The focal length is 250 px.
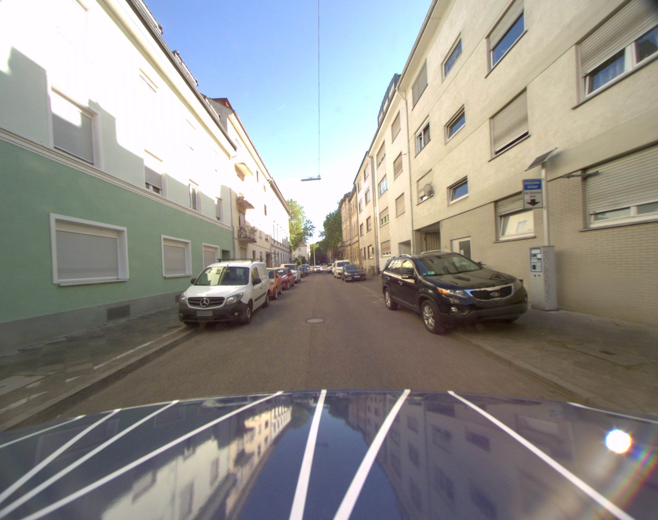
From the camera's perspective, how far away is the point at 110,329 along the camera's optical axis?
6828 millimetres

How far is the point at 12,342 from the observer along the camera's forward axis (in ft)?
15.2

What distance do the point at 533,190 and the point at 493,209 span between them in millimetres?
2220

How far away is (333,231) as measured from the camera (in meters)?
62.9

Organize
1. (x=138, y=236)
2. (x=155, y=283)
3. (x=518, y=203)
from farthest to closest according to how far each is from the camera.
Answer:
1. (x=155, y=283)
2. (x=138, y=236)
3. (x=518, y=203)

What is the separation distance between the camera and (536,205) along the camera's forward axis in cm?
627

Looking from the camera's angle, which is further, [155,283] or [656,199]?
[155,283]

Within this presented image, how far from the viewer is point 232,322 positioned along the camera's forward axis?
20.0 ft

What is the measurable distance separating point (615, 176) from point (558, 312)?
320cm

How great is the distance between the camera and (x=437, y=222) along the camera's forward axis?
12303 millimetres

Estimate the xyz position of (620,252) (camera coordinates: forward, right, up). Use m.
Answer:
(4.98, 5.73, 0.13)

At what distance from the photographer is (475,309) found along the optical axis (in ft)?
14.8

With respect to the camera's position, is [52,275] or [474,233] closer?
[52,275]

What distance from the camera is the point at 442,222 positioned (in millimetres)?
11861

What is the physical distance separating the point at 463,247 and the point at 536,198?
5.88m

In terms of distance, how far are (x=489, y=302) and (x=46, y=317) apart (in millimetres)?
9273

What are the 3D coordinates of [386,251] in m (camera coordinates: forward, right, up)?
(22.45, 5.16, 0.77)

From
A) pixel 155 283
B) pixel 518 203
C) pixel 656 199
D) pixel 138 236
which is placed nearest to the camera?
pixel 656 199

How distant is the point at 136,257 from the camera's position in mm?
8108

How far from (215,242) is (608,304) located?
51.1 ft

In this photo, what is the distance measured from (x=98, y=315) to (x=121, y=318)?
90 centimetres

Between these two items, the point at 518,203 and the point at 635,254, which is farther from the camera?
the point at 518,203

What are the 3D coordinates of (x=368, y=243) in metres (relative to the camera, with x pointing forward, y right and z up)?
(28.34, 4.50, 1.85)
